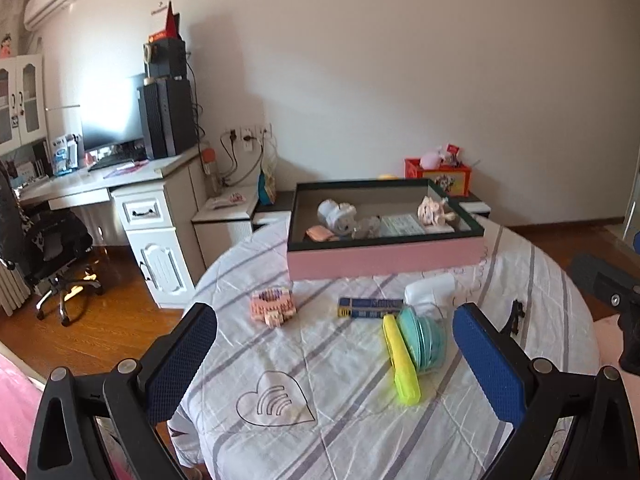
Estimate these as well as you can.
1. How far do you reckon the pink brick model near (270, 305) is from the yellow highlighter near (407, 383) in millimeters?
167 mm.
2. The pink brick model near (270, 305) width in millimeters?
50 mm.
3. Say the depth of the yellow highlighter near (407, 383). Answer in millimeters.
211 mm.
